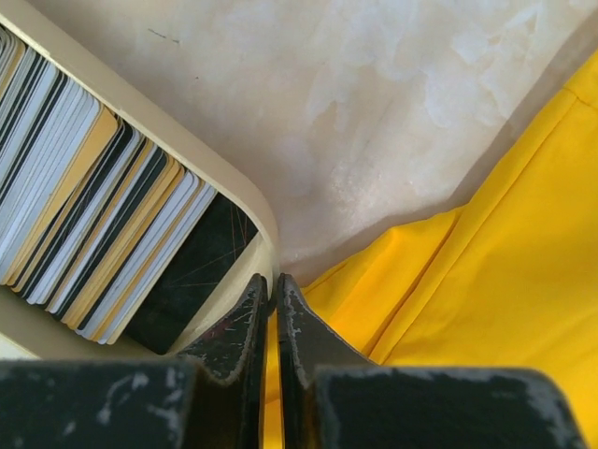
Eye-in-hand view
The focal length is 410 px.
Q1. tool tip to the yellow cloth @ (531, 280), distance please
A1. 4.0in.

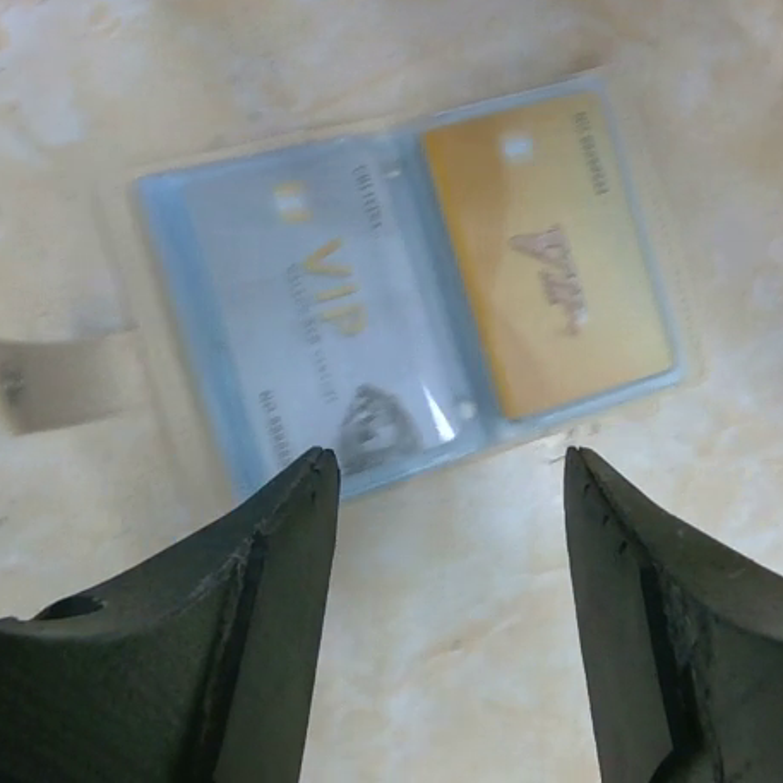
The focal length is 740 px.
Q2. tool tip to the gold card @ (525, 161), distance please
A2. 4.1in.

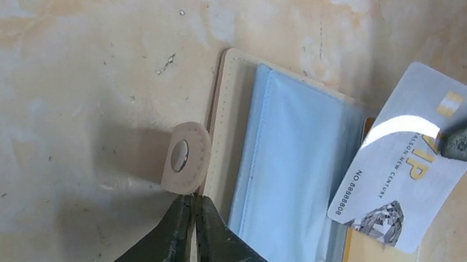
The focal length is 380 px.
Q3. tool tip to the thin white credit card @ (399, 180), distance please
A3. 4.4in.

